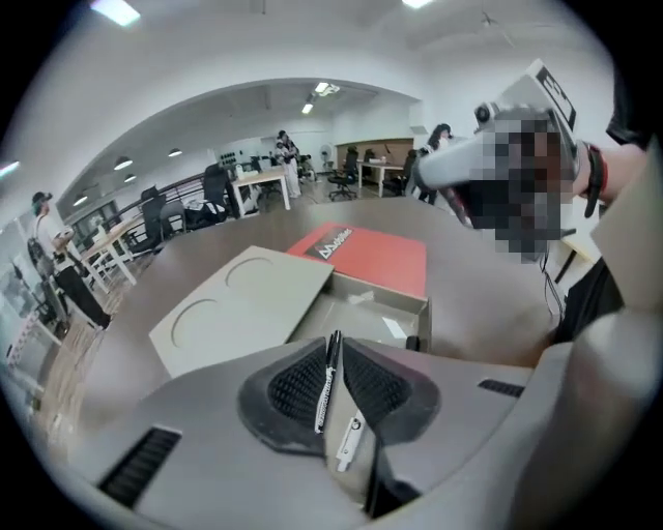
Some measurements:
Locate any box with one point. x=366, y=324
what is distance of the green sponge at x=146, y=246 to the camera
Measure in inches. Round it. Green sponge not visible.
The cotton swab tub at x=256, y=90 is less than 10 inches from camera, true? Not in view.
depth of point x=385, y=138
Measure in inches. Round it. 132
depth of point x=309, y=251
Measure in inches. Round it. 12
